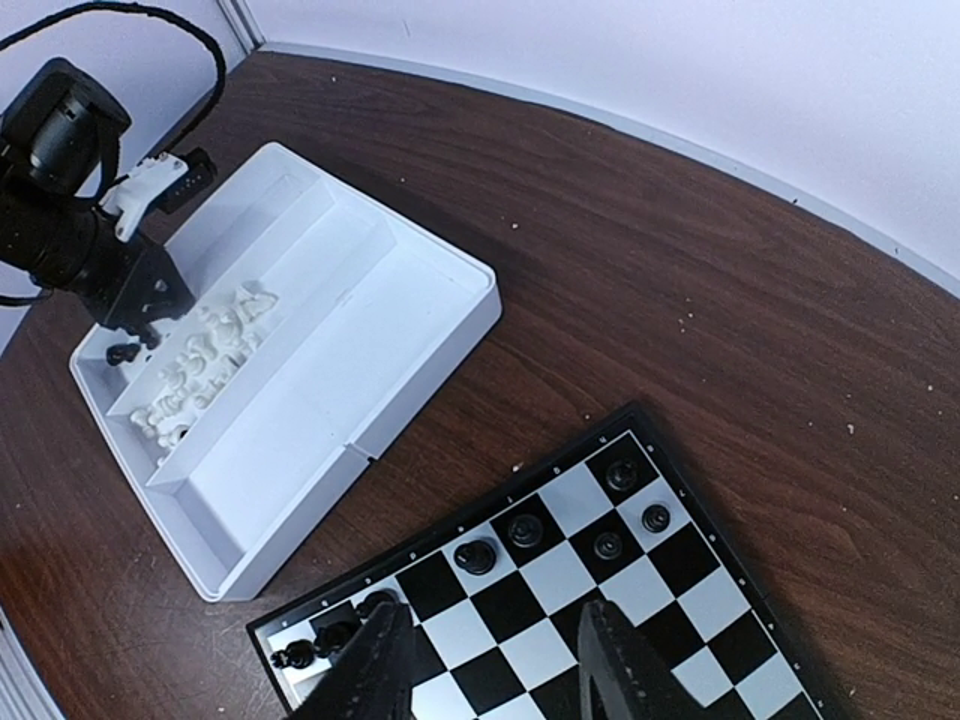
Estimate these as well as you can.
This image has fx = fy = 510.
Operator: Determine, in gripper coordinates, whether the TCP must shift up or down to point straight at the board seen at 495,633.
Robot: down
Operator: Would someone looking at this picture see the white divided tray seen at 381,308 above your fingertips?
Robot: yes
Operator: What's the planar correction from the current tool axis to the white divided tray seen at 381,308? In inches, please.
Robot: 3.1 in left / 1.0 in down
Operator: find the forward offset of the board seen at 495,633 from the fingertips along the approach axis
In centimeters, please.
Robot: approx. 10.5 cm
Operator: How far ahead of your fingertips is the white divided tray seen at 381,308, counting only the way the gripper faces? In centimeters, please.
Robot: approx. 27.7 cm
